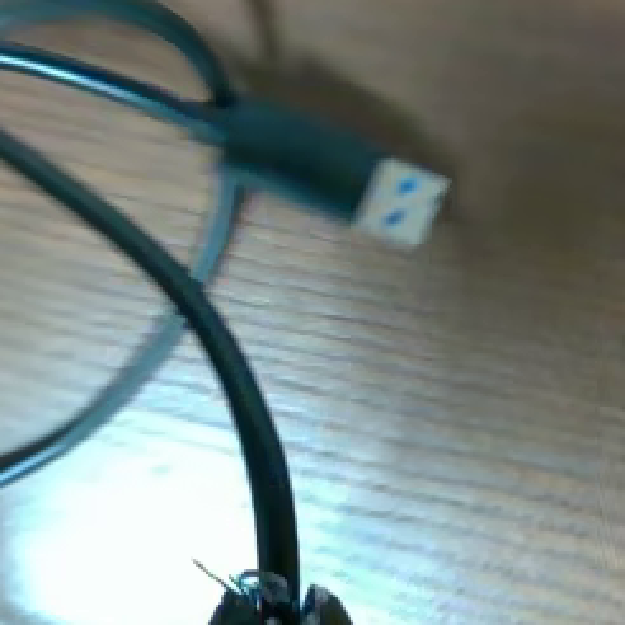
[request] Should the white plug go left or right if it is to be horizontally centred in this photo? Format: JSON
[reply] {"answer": "left"}
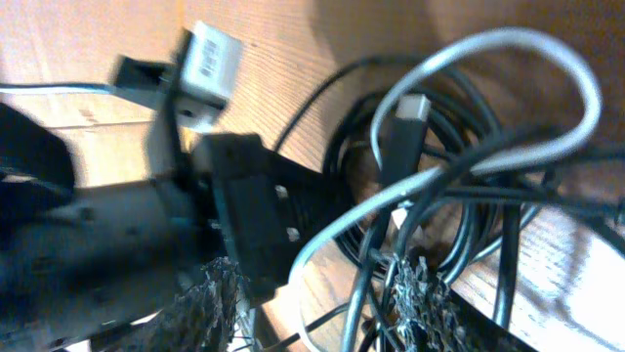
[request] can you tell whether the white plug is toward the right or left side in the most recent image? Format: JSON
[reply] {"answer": "left"}
